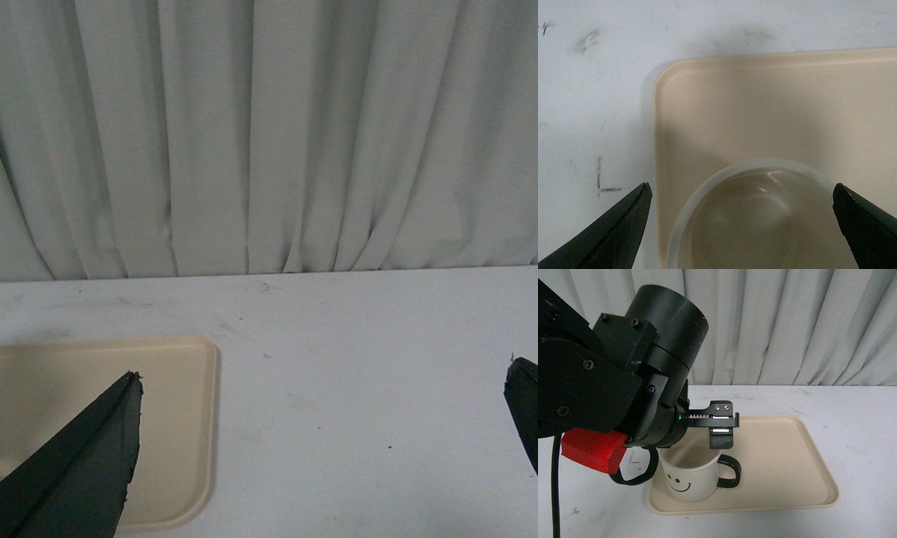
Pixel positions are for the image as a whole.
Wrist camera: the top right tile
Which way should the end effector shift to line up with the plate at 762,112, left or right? right
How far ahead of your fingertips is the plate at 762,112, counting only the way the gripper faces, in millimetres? 109
